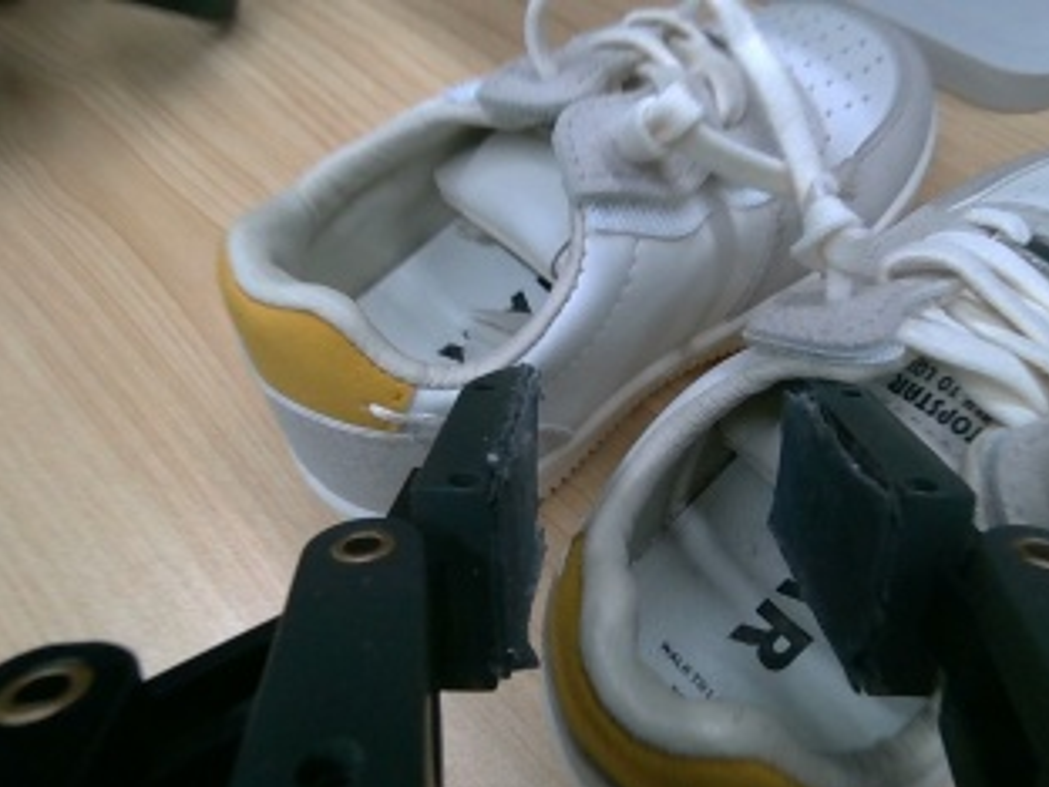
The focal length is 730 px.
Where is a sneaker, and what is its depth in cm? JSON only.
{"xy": [556, 227], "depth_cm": 11.9}
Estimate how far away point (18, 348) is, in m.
0.187
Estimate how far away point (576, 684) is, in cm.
8.6
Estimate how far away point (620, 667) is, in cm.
8.3
